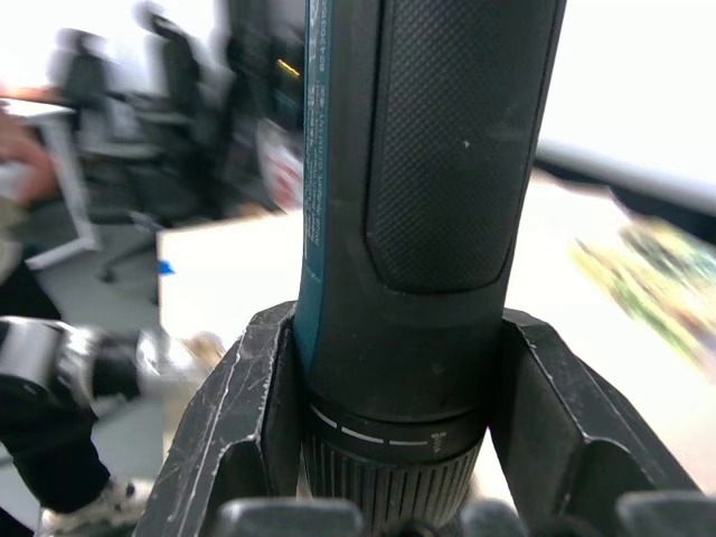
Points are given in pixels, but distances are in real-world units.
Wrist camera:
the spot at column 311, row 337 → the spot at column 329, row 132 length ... 0.033 m.
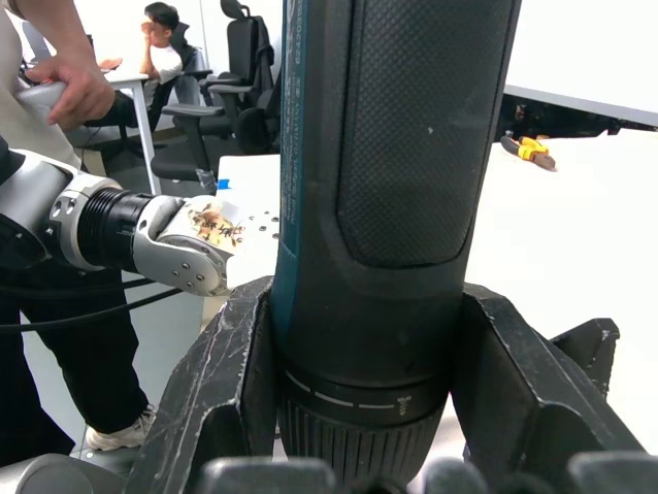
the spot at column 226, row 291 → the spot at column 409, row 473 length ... 0.191 m.
